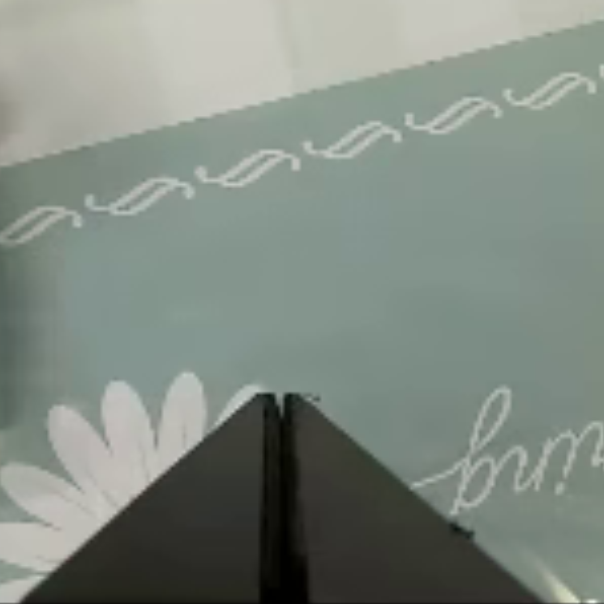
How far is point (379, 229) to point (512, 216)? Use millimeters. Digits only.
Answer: 47
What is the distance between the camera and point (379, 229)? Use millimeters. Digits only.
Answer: 315
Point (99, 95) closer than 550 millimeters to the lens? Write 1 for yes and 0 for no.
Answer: 1
